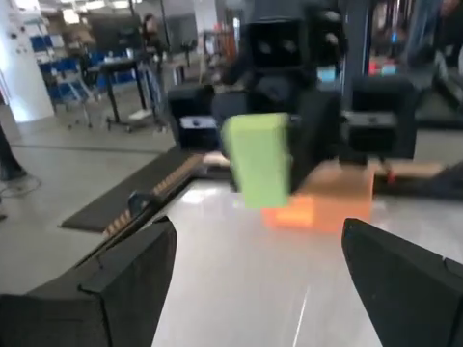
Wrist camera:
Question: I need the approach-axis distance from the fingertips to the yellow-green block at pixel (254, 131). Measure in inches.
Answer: 2.8

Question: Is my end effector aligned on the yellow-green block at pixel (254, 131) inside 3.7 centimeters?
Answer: Yes.

